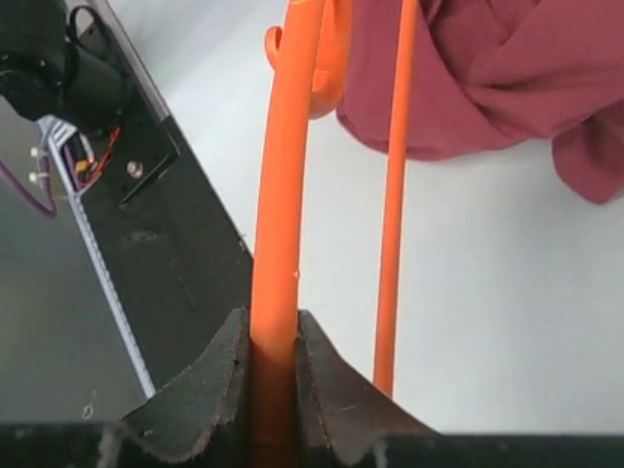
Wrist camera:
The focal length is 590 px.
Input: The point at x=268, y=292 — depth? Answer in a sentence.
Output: The photo places the point at x=268, y=292 at a depth of 12.0 centimeters.
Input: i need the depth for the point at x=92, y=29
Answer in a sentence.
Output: The camera is separated from the point at x=92, y=29 by 57.4 centimeters.
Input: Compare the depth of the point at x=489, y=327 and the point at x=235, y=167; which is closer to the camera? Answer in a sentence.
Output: In this photo, of the point at x=489, y=327 and the point at x=235, y=167, the one closer to the camera is the point at x=489, y=327.
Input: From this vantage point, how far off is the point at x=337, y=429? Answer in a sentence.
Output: The distance between the lens and the point at x=337, y=429 is 7.5 centimeters.
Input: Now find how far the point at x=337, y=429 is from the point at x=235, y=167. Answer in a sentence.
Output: Measured in 3D, the distance from the point at x=235, y=167 to the point at x=337, y=429 is 38.9 centimeters.
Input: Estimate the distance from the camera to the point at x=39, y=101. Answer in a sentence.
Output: Looking through the camera, the point at x=39, y=101 is about 44.8 centimeters away.
